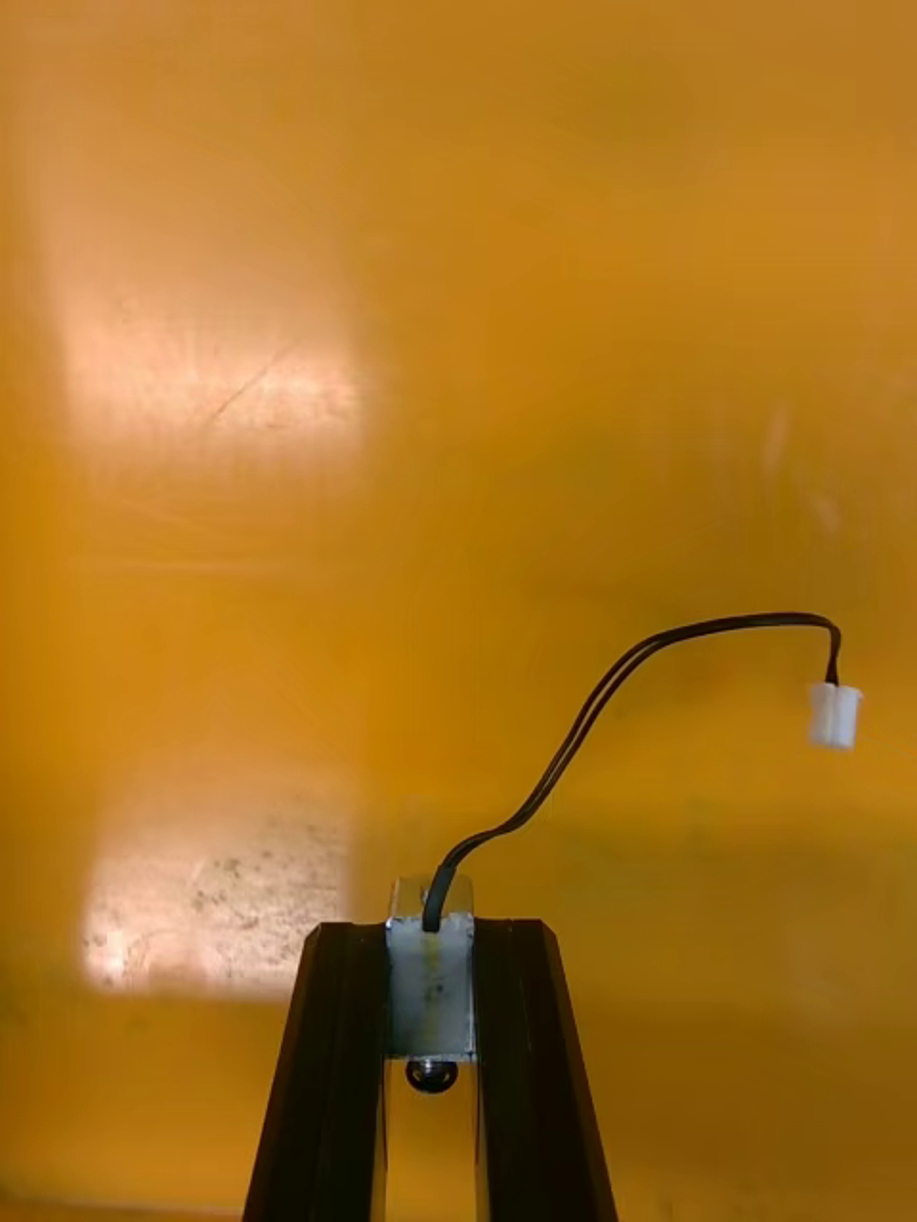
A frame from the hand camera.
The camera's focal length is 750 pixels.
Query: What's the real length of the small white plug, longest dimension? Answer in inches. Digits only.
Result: 0.4
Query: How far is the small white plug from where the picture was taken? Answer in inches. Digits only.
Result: 4.7
